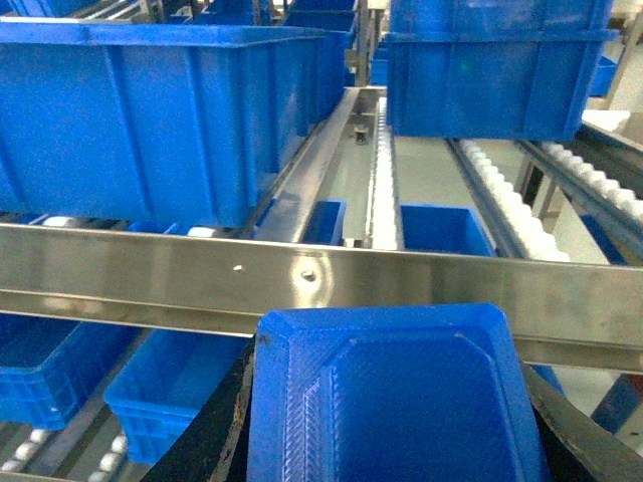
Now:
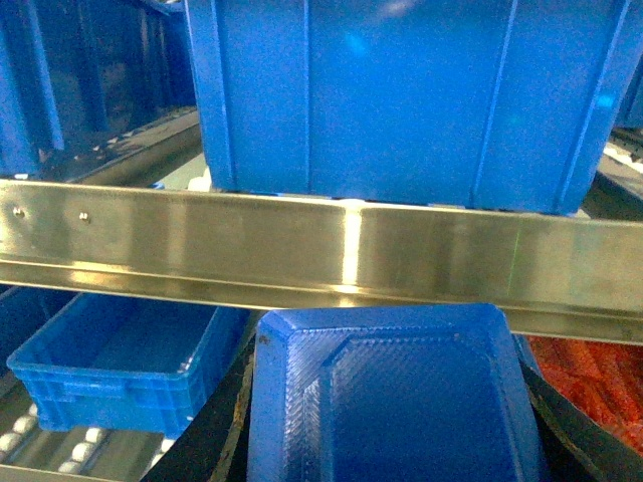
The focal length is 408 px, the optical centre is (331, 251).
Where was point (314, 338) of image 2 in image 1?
moved
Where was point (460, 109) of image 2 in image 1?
[110, 141]
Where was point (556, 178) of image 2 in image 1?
[207, 197]
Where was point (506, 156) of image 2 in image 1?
[161, 179]
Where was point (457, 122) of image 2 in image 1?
[112, 151]
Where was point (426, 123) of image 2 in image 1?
[89, 152]
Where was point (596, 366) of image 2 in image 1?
hidden
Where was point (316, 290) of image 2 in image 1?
[8, 295]
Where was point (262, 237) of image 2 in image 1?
out of view
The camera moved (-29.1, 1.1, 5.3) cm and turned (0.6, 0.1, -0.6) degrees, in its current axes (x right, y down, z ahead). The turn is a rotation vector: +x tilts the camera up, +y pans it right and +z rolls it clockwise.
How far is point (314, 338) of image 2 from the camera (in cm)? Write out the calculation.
Same point in image 1: it moved, so can't triangulate
Depth by eye ≈ 6.9 cm
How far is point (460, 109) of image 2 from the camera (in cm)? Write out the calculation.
Same point in image 1: (110, 141)
Lens distortion: small
With the camera's turn undone = (110, 141) rotated by (-0.6, -0.1, 0.6) degrees = (111, 143)
Parallax in x = 111 − 460 = -349 px
Pixels from centre = 111 − 331 = -220 px
Depth = (focal length × move right − pixels from centre × move ahead) / parallax = (408 × (-29.1) − (-220) × 5.3) / (-349) = (-11872.8 − (-1166)) / (-349) = -10706.8 / (-349) = 30.7 cm
